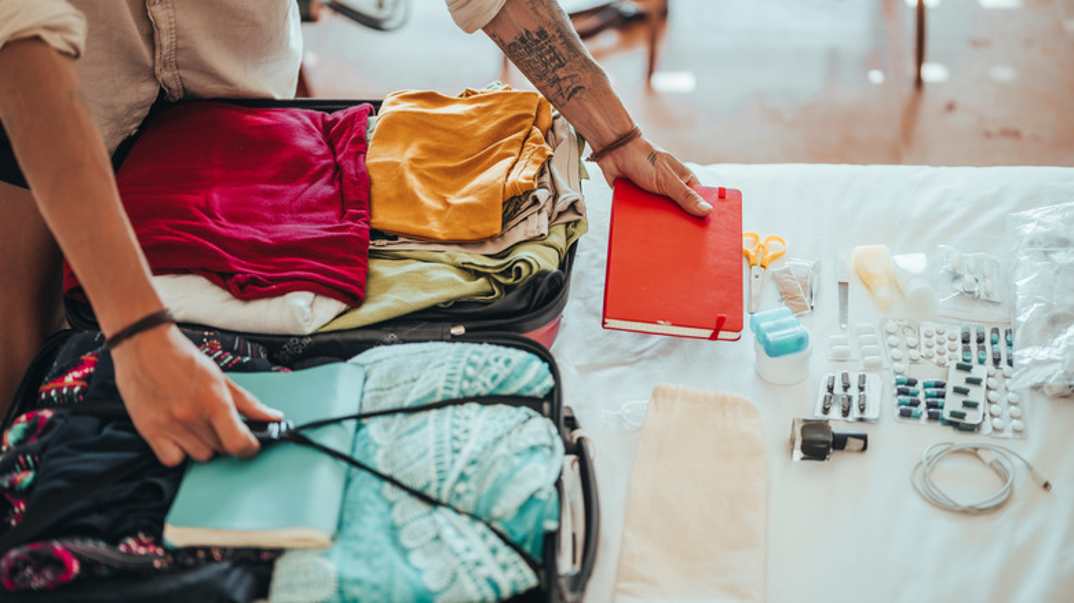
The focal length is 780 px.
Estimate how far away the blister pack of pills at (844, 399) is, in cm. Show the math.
Opposite edges: (817, 396), (881, 396)
True span: about 8.8 cm
Apparent span = 881 - 817 = 64 px
Distance from the camera = focal length * true span / apparent span = 780 * 8.8 / 64 = 107.3 cm
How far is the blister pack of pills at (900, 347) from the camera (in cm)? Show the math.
Opposite edges: (898, 319), (904, 376)
True span: about 8.3 cm
Apparent span = sqrt((904 - 898)^2 + (376 - 319)^2) = 57 px
Distance from the camera = focal length * true span / apparent span = 780 * 8.3 / 57 = 113.6 cm
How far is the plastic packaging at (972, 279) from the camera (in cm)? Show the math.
Opposite edges: (972, 253), (972, 322)
True span: about 10.5 cm
Apparent span = 322 - 253 = 69 px
Distance from the camera = focal length * true span / apparent span = 780 * 10.5 / 69 = 118.7 cm
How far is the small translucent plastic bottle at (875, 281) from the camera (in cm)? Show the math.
Opposite edges: (870, 245), (883, 309)
True span: about 10.2 cm
Apparent span = sqrt((883 - 870)^2 + (309 - 245)^2) = 65 px
Distance from the camera = focal length * true span / apparent span = 780 * 10.2 / 65 = 122.4 cm
